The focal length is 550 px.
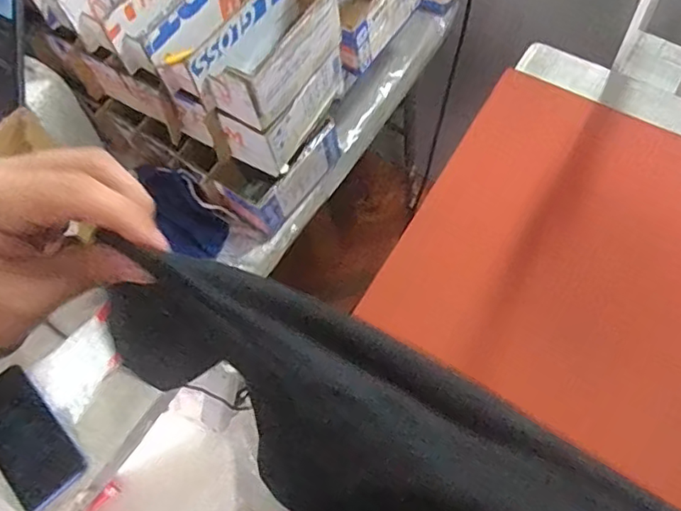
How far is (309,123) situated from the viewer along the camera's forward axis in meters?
0.691

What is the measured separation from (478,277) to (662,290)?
0.191 meters

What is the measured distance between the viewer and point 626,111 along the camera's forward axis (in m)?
0.629

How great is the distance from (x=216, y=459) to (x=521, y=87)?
0.778 m

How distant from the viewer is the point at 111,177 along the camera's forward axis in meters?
0.270

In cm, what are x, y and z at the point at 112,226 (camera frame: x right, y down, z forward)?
(-10.1, -1.2, 26.0)

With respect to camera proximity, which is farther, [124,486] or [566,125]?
[124,486]

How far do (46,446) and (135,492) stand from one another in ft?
1.352

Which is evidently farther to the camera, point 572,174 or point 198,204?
point 198,204

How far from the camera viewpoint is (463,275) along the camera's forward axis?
552 mm

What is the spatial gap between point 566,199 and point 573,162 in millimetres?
47

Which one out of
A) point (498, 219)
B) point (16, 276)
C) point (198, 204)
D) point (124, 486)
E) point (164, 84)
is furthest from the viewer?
point (124, 486)

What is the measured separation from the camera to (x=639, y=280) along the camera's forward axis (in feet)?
1.790

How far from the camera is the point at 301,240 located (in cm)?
149.6

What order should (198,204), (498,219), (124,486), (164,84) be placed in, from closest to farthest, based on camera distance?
(498,219)
(164,84)
(198,204)
(124,486)

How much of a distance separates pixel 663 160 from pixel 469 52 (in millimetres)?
571

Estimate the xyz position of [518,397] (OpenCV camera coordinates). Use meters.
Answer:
(0.164, 0.131, 0.490)

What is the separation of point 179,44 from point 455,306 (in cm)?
40.2

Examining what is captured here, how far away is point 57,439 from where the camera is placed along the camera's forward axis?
2.181ft

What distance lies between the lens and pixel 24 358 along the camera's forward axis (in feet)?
2.388

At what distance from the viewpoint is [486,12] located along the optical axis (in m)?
1.022

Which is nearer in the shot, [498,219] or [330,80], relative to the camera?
[498,219]

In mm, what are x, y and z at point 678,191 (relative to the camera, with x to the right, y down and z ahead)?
(372, -71, 582)
